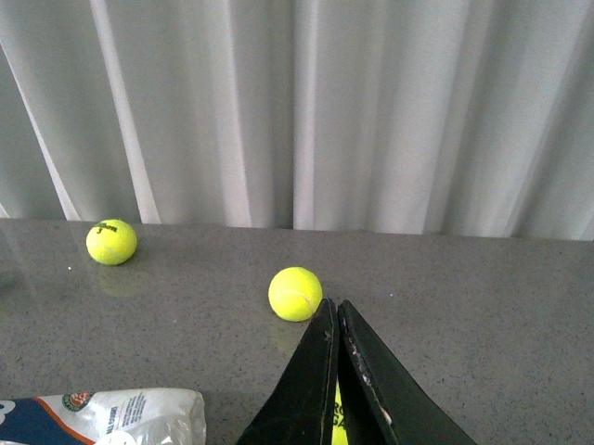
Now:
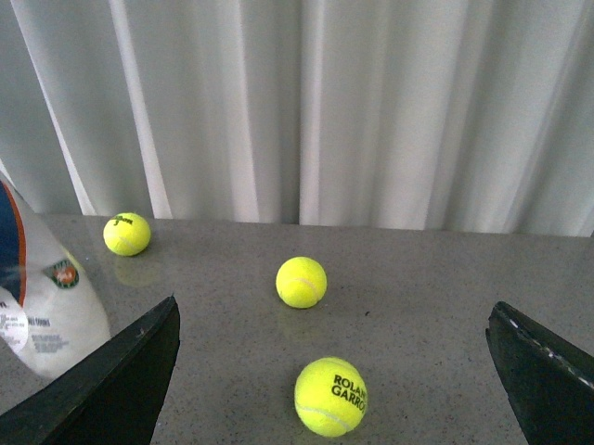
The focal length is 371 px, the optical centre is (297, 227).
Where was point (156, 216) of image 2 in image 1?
[143, 221]
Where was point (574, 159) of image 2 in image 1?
[577, 161]
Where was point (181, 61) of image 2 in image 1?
[167, 59]
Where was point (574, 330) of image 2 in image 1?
[580, 342]
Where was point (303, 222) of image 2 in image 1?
[296, 227]
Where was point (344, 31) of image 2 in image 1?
[339, 28]
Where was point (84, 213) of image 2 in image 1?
[68, 218]
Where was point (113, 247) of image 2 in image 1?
[97, 256]
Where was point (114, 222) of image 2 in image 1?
[97, 229]
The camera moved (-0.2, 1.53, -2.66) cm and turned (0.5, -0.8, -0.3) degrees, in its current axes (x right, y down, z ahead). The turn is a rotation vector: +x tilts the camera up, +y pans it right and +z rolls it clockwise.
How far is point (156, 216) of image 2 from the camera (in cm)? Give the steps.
In image 1: (143, 221)
Lens distortion: small
Without the rotation = (143, 221) rotated by (-0.5, 0.8, 0.3) degrees = (149, 223)
Parallax in x = 149 - 156 = -7 px, too small to triangulate
Depth: about 70.7 cm
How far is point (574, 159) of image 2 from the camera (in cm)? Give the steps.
In image 1: (577, 161)
Lens distortion: small
Without the rotation = (577, 161) rotated by (-0.5, 0.8, 0.3) degrees = (585, 165)
Parallax in x = 585 - 574 = 11 px
Pixels from centre = 585 - 297 = 288 px
Depth = (focal length * move right - pixels from centre * move ahead) / parallax = (371 * (-0.2) - 288 * (-2.66)) / 11 = (-74.2 - (-766.08)) / 11 = 691.88 / 11 = 62.9 cm
